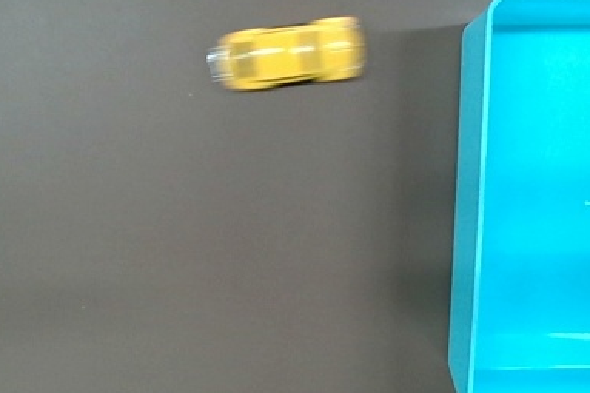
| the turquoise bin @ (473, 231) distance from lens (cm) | 42 |
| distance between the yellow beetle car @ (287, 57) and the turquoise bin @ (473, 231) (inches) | 8 |
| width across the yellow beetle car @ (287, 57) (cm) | 5 |
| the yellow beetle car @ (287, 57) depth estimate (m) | 0.48 |
